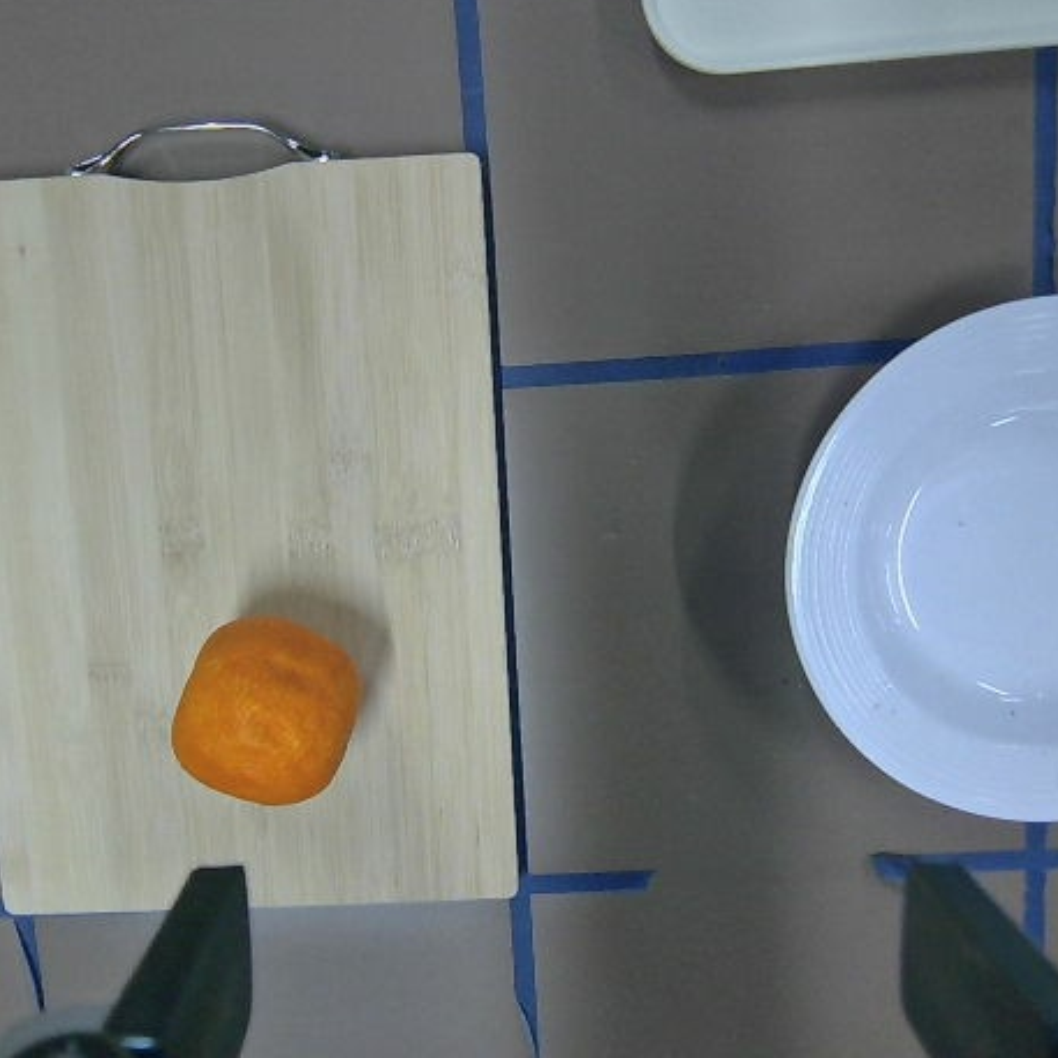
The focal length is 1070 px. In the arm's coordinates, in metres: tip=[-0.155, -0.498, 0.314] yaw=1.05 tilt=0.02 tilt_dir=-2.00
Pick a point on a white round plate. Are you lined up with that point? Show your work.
White round plate: at (1003, 547)
Going straight down, the gripper lands at: (534, 551)
Offset right in the picture ≈ 0.205 m
Offset up in the picture ≈ 0.000 m
Picture right, in the arm's axes = (cos(yaw), sin(yaw)) = (cos(1.05), sin(1.05)) = (0.498, 0.867)
Picture up, in the arm's axes = (-sin(yaw), cos(yaw)) = (-0.867, 0.498)
Move = offset right × picture right + offset up × picture up = 0.205 × (0.498, 0.867) + 0.000 × (-0.867, 0.498) = (0.102, 0.178) m
Goal = tip + move = (-0.155, -0.498) + (0.102, 0.178) = (-0.053, -0.320) m
Distance to move = √(0.102² + 0.178²) = 0.205 m
Lined up (within 0.02 m)? 0.205 ≥ 0.02, so no
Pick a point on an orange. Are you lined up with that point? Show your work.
Orange: at (269, 709)
Going straight down, the gripper lands at: (534, 551)
Offset right in the picture ≈ -0.104 m
Offset up in the picture ≈ -0.049 m
Picture right, in the arm's axes = (cos(yaw), sin(yaw)) = (cos(1.05), sin(1.05)) = (0.498, 0.867)
Picture up, in the arm's axes = (-sin(yaw), cos(yaw)) = (-0.867, 0.498)
Move = offset right × picture right + offset up × picture up = -0.104 × (0.498, 0.867) + (-0.049) × (-0.867, 0.498) = (-0.009, -0.115) m
Goal = tip + move = (-0.155, -0.498) + (-0.009, -0.115) = (-0.164, -0.613) m
Distance to move = √((-0.009)² + (-0.115)²) = 0.115 m
Lined up (within 0.02 m)? 0.115 ≥ 0.02, so no
